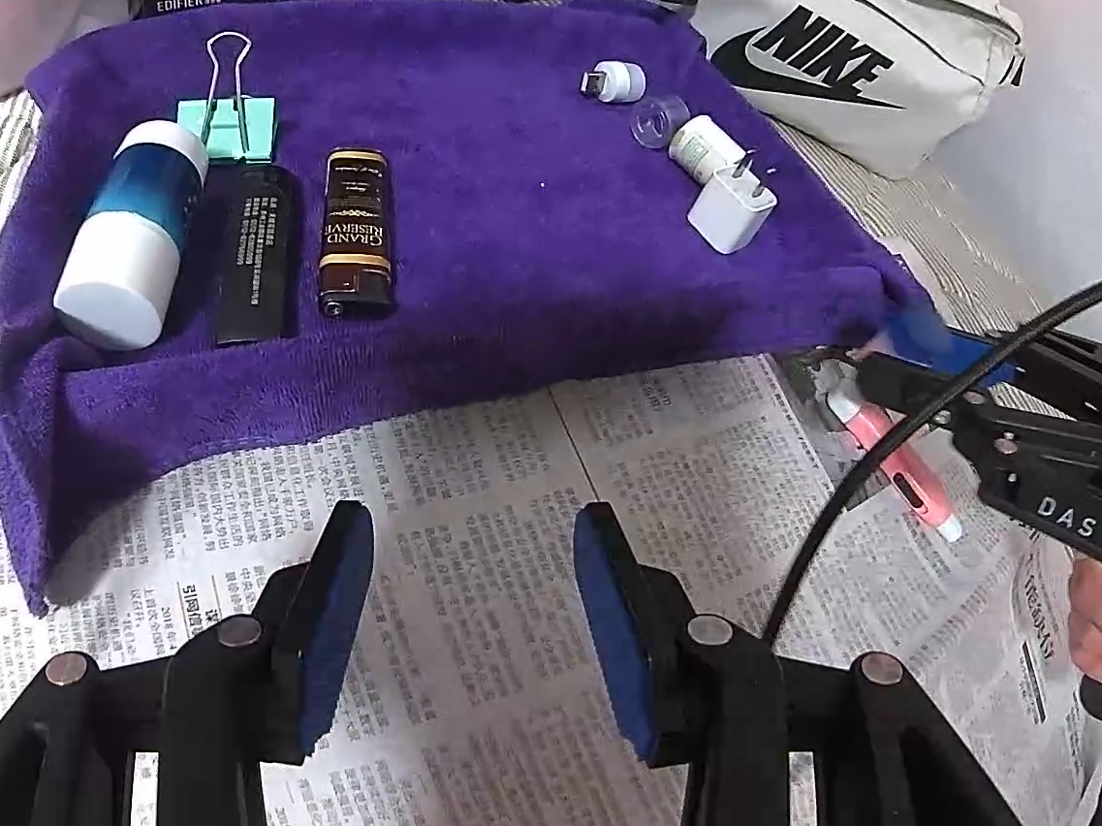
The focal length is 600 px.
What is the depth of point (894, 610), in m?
0.165
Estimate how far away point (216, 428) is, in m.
0.146
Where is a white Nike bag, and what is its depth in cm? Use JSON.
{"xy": [846, 22], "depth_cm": 26.9}
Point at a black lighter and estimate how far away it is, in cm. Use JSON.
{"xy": [356, 228], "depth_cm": 19.4}
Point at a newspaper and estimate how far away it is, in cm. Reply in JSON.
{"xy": [474, 802], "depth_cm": 11.9}
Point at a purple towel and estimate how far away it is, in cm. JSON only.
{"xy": [550, 255], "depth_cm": 21.9}
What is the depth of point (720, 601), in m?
0.161
